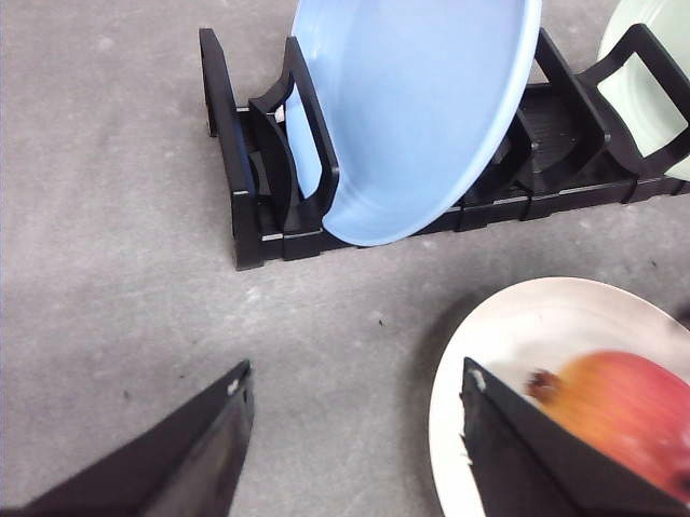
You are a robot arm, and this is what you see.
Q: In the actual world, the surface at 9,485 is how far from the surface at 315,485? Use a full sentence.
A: The 3D distance between the surface at 9,485 and the surface at 315,485 comes to 146 mm.
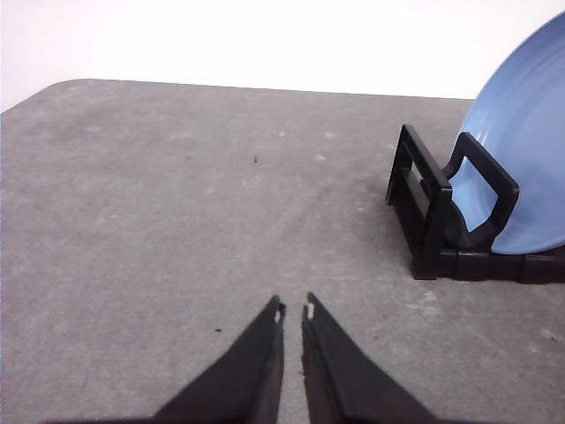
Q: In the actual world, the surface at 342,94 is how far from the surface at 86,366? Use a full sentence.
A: The 3D distance between the surface at 342,94 and the surface at 86,366 comes to 592 mm.
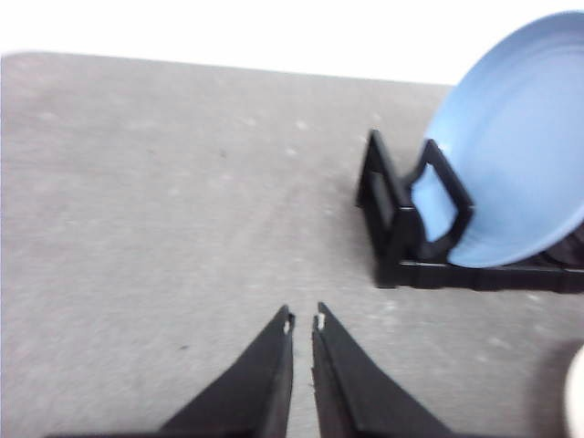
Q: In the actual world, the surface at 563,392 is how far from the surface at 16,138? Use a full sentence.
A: The 3D distance between the surface at 563,392 and the surface at 16,138 comes to 550 mm.
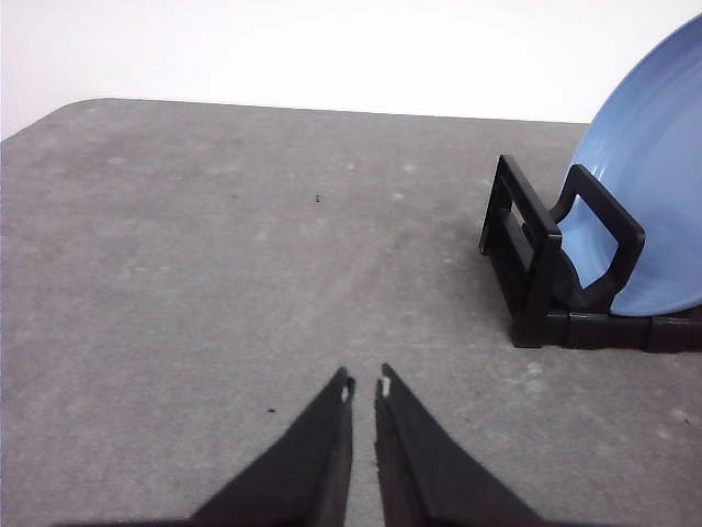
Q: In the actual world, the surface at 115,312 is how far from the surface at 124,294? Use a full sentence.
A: The 3D distance between the surface at 115,312 and the surface at 124,294 comes to 18 mm.
